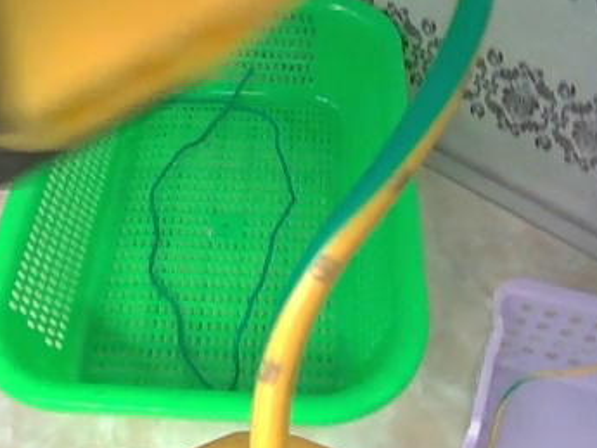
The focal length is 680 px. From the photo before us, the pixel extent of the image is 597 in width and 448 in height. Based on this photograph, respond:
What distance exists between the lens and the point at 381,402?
1.205ft

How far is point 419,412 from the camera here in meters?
0.463

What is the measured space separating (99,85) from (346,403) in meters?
0.304

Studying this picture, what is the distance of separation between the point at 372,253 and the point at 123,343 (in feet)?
0.615

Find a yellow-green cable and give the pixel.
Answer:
(393, 160)

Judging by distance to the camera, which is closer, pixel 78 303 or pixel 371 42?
pixel 78 303

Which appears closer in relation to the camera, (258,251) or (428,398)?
(428,398)

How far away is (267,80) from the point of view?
0.625 m

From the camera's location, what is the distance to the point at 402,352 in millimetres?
383

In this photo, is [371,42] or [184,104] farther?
[184,104]

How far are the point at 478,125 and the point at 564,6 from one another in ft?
0.443

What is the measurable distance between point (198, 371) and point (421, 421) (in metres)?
0.154

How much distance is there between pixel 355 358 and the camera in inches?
18.33

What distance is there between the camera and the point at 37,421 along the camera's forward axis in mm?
449

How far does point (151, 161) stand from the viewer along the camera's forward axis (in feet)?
1.911

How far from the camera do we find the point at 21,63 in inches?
3.15

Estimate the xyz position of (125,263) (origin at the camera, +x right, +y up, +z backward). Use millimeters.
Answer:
(-134, -31, -520)

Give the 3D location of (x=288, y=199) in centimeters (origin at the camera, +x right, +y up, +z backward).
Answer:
(-0.9, 2.0, -56.2)
